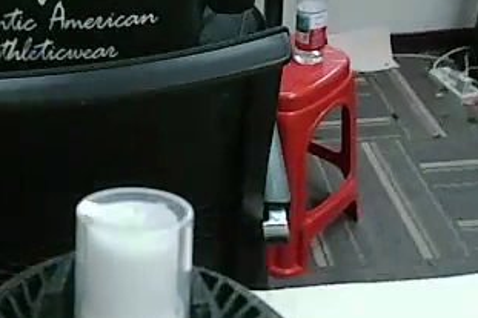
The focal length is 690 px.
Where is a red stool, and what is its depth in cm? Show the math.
Location: (315, 89)
Opposite edges: (312, 238), (326, 50)
Apparent size = √((326 - 312)² + (238 - 50)²) = 189 px
True size ≈ 43.0 cm
Depth = focal length × true size / apparent size = 690 × 43.0 / 189 = 157.0 cm
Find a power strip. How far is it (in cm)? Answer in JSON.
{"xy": [452, 79], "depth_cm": 220.7}
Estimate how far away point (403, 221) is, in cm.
170.7
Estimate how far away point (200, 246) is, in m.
0.841
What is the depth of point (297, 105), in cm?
142.7
